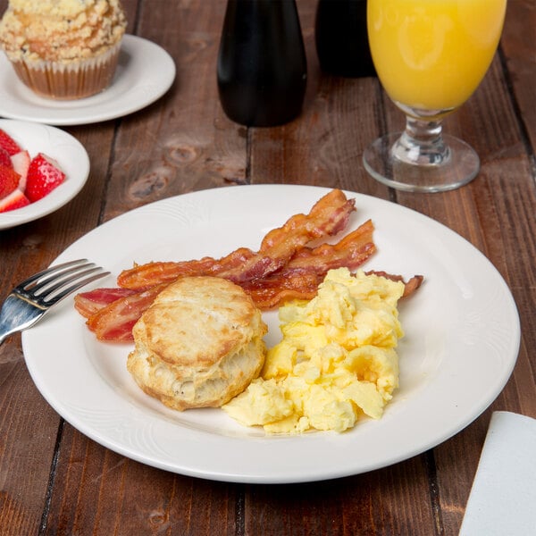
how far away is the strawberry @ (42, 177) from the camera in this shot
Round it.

About 87 centimetres.

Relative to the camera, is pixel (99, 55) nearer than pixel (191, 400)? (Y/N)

N

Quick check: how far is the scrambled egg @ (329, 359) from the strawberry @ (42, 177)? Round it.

roughly 28 centimetres

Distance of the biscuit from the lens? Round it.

I'd say 67 centimetres.

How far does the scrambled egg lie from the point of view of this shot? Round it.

Maybe 68 centimetres.

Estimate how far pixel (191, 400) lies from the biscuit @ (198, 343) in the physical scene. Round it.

Somewhere around 3 centimetres.

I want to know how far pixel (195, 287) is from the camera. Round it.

71 centimetres, roughly.

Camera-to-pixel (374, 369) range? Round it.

That's 68 centimetres.

